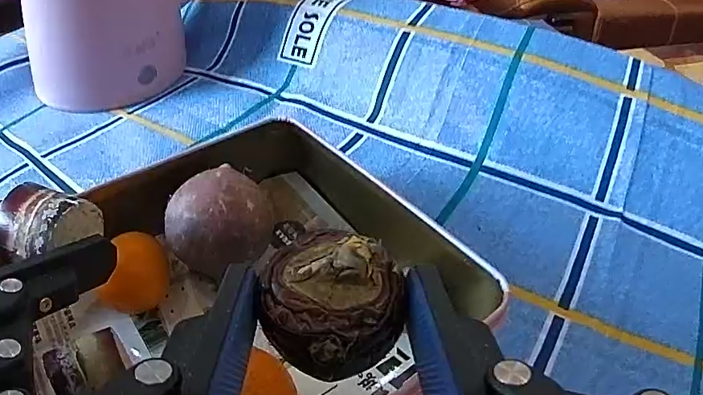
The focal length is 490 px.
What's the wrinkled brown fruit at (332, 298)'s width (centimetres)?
3.5 centimetres

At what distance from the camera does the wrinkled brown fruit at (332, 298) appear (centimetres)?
10.8 centimetres

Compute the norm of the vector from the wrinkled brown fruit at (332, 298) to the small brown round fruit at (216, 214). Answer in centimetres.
9.6 centimetres

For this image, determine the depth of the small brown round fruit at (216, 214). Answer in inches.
7.6 inches

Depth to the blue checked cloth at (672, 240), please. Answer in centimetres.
22.8 centimetres

